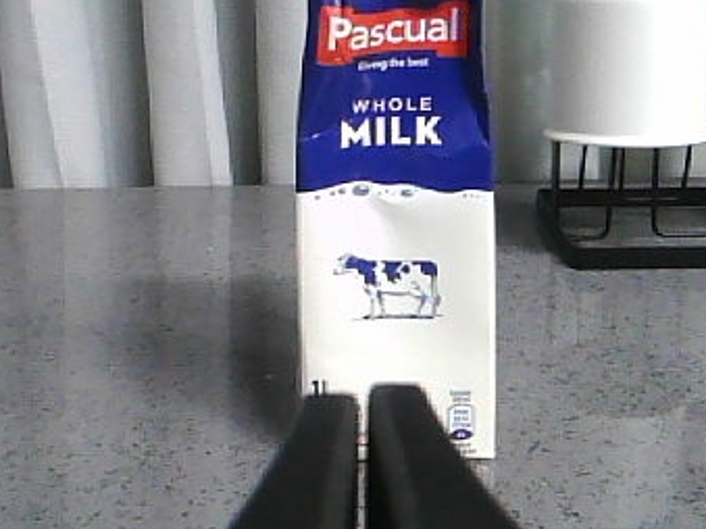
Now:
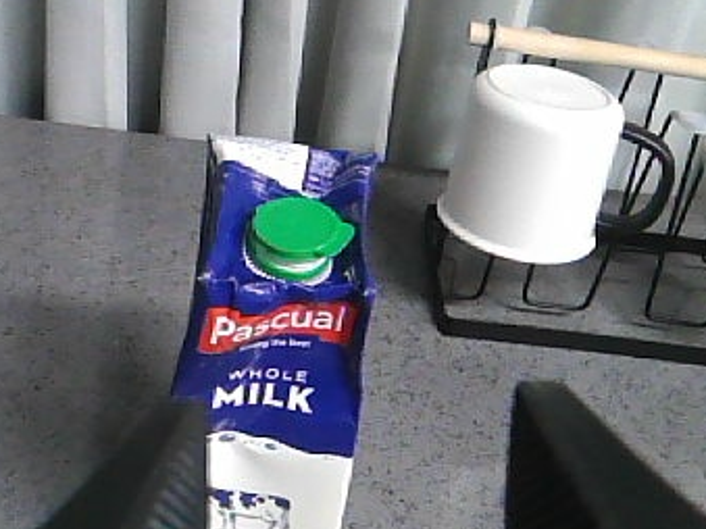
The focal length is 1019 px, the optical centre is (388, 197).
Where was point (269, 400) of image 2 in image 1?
[397, 139]
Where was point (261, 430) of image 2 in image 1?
[394, 176]
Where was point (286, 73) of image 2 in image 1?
hidden
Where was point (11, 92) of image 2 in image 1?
[122, 170]
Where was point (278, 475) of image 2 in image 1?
[418, 230]
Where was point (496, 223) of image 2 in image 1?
[605, 114]
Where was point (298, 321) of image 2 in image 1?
[413, 33]
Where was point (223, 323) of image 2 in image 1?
[339, 24]
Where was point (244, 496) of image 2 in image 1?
[388, 267]
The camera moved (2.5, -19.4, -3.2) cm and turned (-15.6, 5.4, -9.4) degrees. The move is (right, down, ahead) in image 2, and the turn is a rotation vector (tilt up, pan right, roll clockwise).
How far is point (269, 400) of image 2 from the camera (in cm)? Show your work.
Match in image 1: (397, 139)
Lens distortion: small
Without the rotation = (397, 139) rotated by (15.6, -5.4, 9.4) degrees = (332, -156)
Parallax in y = -156 - 400 = -556 px
Pixels from centre = -156 - 197 = -353 px
Depth = (focal length · move down - pixels from centre · move ahead) / parallax = (1019 · (-19.4) - (-353) · (-3.2)) / (-556) = (-19768.6 - 1129.6) / (-556) = -20898.2 / (-556) = 37.6 cm
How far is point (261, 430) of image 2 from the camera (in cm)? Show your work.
Match in image 1: (394, 176)
Lens distortion: small
Without the rotation = (394, 176) rotated by (15.6, -5.4, 9.4) degrees = (323, -117)
Parallax in y = -117 - 430 = -547 px
Pixels from centre = -117 - 197 = -314 px
Depth = (focal length · move down - pixels from centre · move ahead) / parallax = (1019 · (-19.4) - (-314) · (-3.2)) / (-547) = (-19768.6 - 1004.8) / (-547) = -20773.4 / (-547) = 38.0 cm
